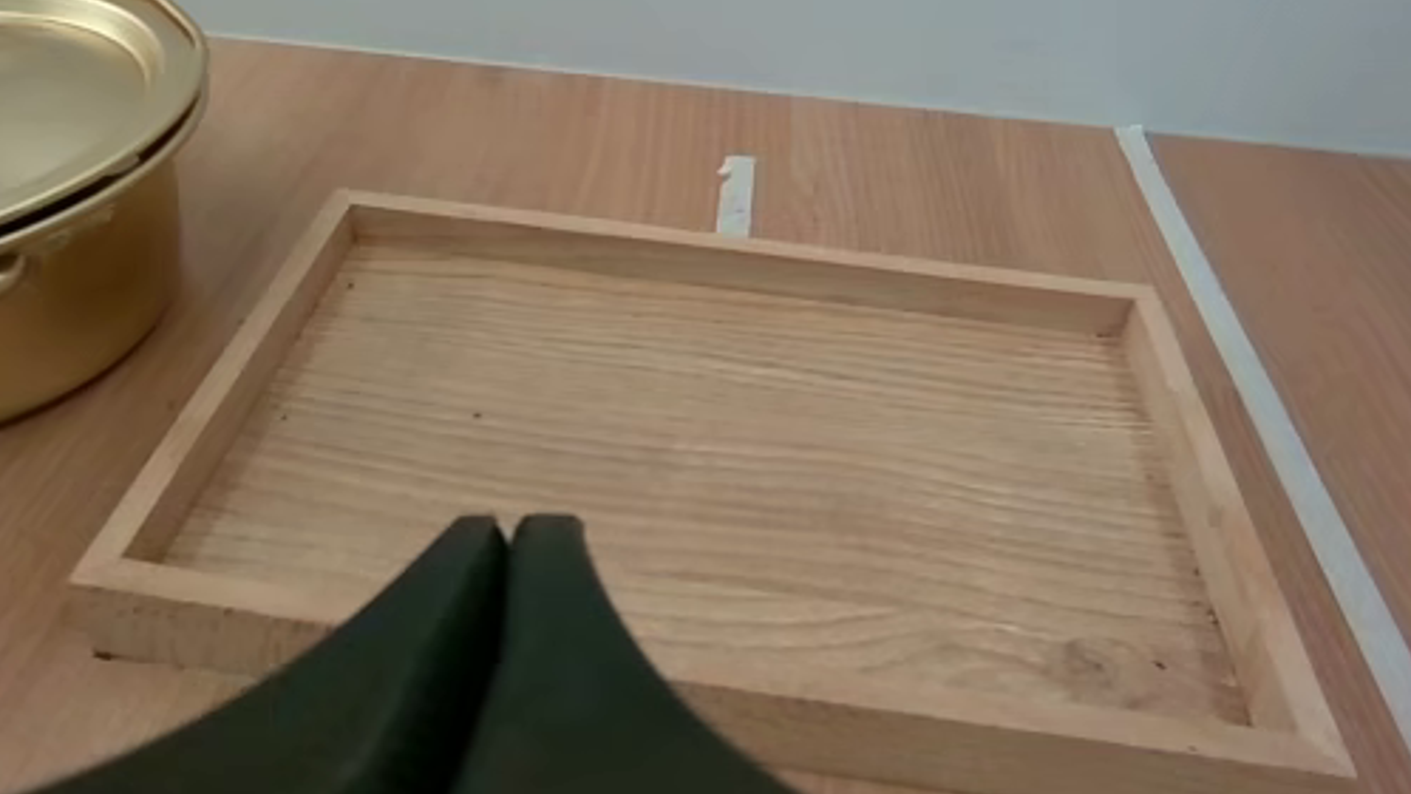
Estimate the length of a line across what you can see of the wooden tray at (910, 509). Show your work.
Actual size ≈ 25.9 cm
Edges: (182, 410), (1269, 572)
Size in the image = √((1269 - 182)² + (572 - 410)²) = 1099 px
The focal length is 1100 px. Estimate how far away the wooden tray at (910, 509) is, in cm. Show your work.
Distance from the camera = focal length × actual size / size in the image = 1100 × 25.9 / 1099 = 25.9 cm
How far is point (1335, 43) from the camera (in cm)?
43.6
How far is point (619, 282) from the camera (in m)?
0.35
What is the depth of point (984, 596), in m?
0.26
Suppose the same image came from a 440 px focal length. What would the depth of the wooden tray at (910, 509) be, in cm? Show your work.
Distance from the camera = focal length × actual size / size in the image = 440 × 25.9 / 1099 = 10.4 cm
